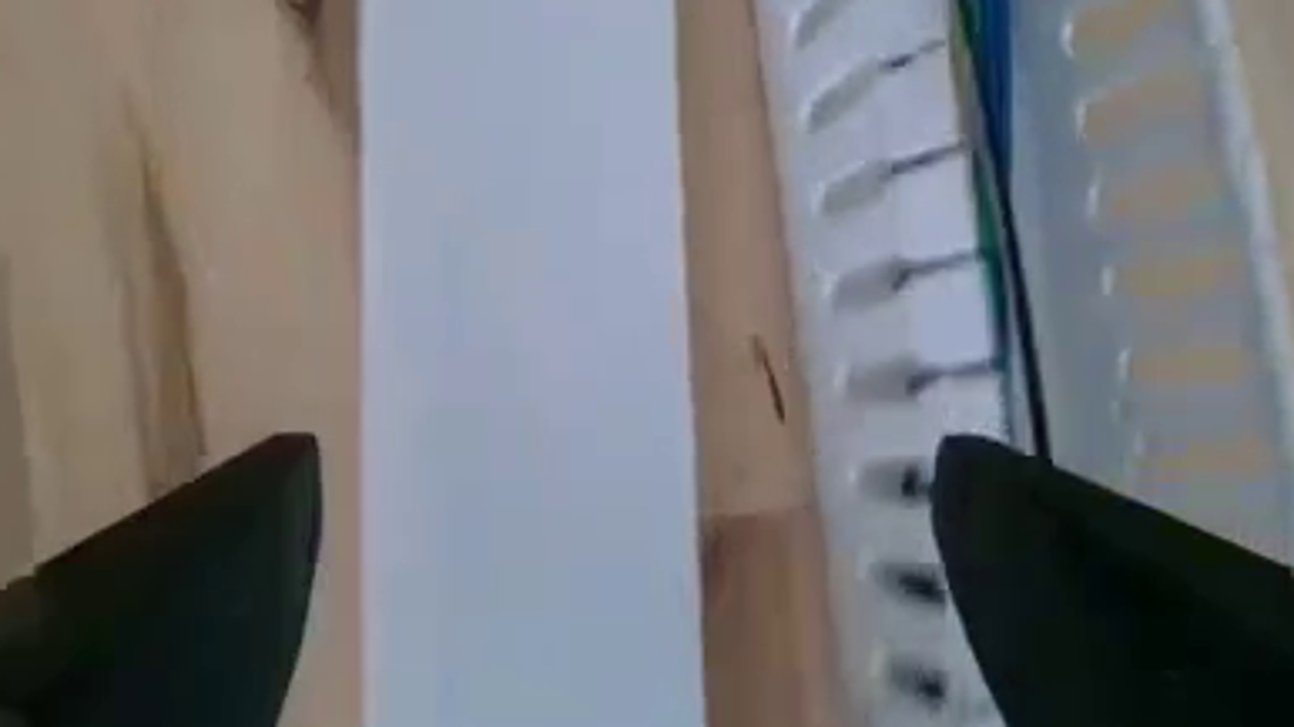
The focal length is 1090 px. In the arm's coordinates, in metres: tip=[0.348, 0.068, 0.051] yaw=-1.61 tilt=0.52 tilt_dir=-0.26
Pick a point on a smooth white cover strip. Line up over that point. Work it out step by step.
Smooth white cover strip: at (531, 544)
Going straight down, the gripper lands at: (559, 486)
Error right in the picture ≈ -0.005 m
Error up in the picture ≈ -0.008 m
Picture right, in the arm's axes = (cos(yaw), sin(yaw)) = (cos(-1.61), sin(-1.61)) = (-0.039, -0.999)
Picture up, in the arm's axes = (-sin(yaw), cos(yaw)) = (0.999, -0.039)
Move = error right · picture right + error up · picture up = -0.005 · (-0.039, -0.999) + (-0.008) · (0.999, -0.039) = (-0.008, 0.005) m
Target = tip + move = (0.348, 0.068) + (-0.008, 0.005) = (0.340, 0.073) m
Length of the move = √((-0.008)² + 0.005²) = 0.009 m
Already lined up (within 0.02 m)? 0.009 < 0.02, so yes
